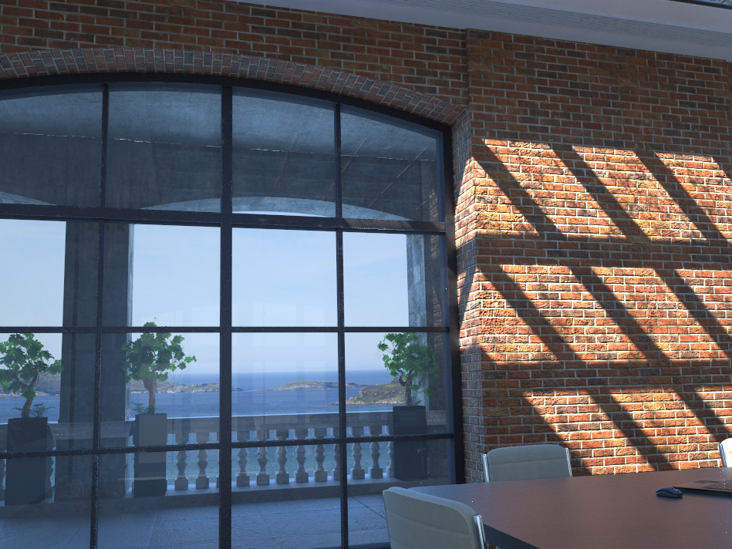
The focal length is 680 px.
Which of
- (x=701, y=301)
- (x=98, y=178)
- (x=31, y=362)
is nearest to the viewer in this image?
(x=31, y=362)

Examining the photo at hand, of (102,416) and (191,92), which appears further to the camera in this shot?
(191,92)

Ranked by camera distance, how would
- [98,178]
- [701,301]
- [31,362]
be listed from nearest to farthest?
[31,362] < [98,178] < [701,301]

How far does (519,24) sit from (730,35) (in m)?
1.76

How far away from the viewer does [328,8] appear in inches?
200

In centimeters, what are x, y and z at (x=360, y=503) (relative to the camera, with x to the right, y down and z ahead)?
(-4, 171, 504)

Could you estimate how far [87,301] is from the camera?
480cm

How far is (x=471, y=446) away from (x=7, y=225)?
3.66 metres

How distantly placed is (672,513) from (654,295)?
11.5ft

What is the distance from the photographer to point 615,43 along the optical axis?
18.6 feet

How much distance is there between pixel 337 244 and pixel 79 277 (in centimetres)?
187

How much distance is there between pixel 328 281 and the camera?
5.26 meters

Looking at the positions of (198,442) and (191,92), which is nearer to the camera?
(198,442)

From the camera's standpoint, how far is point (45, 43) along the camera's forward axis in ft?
15.0

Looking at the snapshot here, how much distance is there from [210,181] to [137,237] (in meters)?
0.68

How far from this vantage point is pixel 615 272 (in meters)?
5.36

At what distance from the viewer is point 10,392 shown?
4.59m

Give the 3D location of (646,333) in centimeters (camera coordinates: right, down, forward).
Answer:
(221, 46, 534)

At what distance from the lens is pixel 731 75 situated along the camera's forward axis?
237 inches

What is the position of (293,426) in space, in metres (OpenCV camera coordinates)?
(-0.53, 1.12, 5.01)

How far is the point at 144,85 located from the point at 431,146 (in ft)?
7.44

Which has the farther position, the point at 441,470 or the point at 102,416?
the point at 441,470

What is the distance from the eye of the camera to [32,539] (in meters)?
4.47
